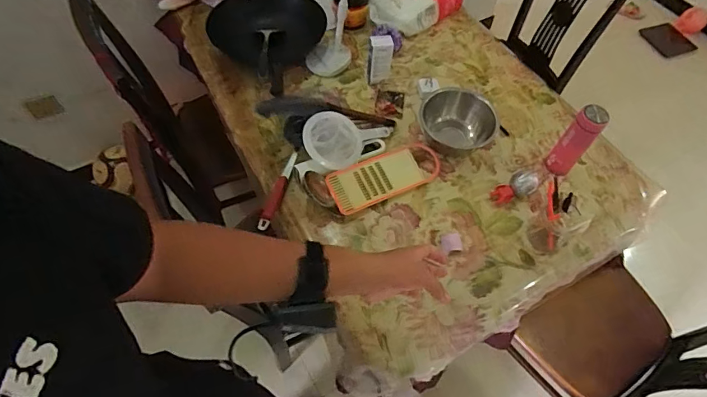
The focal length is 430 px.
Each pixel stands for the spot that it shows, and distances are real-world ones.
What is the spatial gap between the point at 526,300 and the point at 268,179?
62.3 centimetres

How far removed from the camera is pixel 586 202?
966mm

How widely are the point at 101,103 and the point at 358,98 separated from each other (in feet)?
3.233

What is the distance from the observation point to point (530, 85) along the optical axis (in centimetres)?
115.5

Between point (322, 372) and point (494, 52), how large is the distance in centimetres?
113.3

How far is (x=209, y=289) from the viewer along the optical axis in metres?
0.488

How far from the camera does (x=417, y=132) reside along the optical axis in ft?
3.509

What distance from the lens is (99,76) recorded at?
146.8 cm

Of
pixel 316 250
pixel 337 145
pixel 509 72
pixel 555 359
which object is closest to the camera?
pixel 316 250

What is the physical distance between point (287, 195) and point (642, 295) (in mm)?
1006

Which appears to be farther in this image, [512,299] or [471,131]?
[471,131]

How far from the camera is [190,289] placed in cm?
48.0

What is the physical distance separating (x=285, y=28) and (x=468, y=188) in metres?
0.694

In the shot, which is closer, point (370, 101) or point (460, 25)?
point (370, 101)

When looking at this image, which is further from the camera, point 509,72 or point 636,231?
point 509,72

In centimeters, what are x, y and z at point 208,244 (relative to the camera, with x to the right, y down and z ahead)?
(-15.7, 5.0, 48.2)

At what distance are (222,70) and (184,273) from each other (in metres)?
0.824

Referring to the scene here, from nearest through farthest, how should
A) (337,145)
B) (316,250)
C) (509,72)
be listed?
(316,250) < (337,145) < (509,72)

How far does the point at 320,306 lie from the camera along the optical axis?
1.673 ft

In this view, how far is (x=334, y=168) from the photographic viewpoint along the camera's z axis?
3.142 feet

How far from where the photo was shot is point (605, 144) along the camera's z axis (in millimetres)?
1065

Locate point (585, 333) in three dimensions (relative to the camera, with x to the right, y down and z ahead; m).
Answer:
(0.617, 0.358, 1.113)

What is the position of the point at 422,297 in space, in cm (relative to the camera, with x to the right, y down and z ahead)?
(14.0, 19.7, 86.0)
